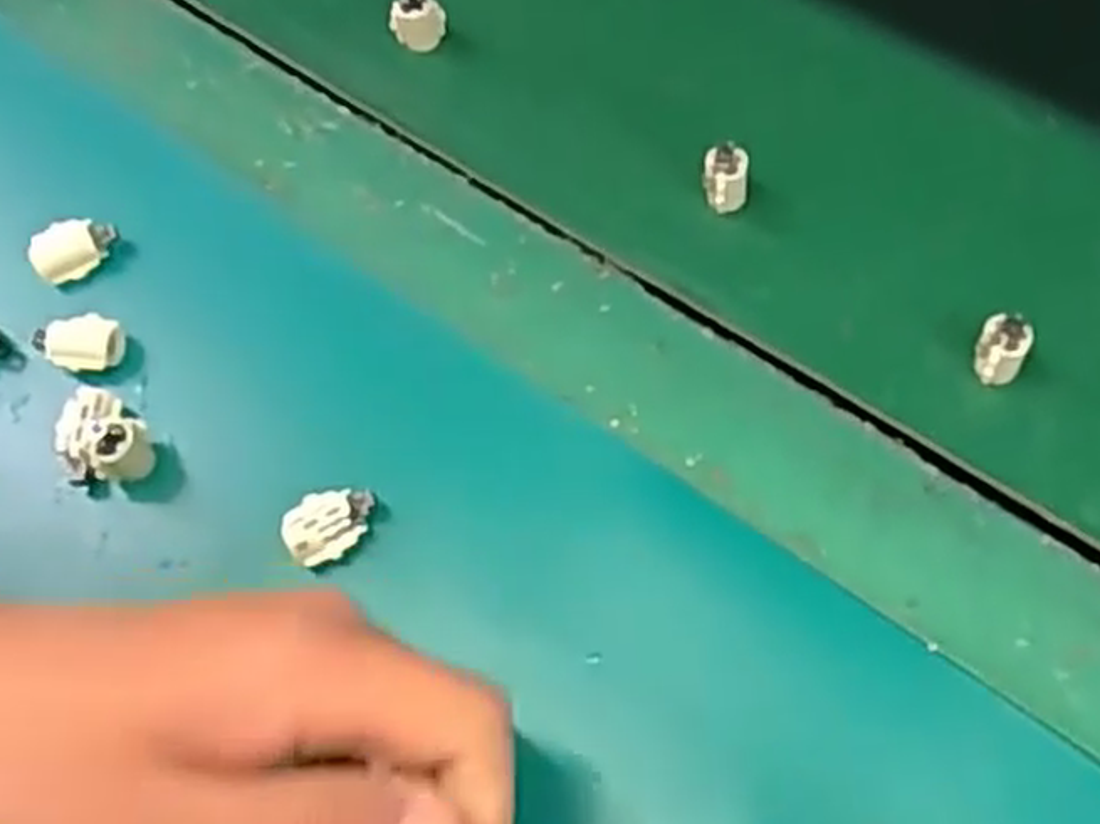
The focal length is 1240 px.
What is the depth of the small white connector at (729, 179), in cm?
43.1
